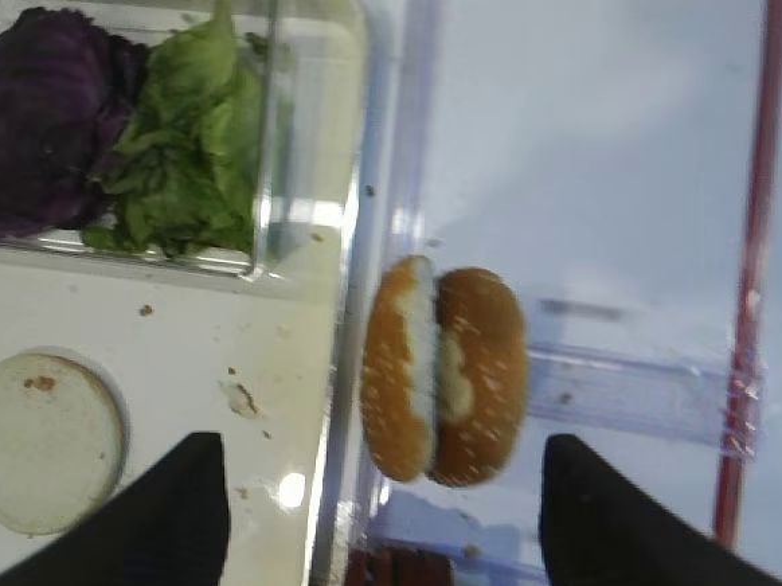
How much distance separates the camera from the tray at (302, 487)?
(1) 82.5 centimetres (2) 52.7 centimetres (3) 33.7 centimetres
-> (3)
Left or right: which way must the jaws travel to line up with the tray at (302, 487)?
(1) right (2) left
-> (2)
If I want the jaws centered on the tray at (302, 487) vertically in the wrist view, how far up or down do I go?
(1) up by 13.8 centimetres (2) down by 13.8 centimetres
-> (2)
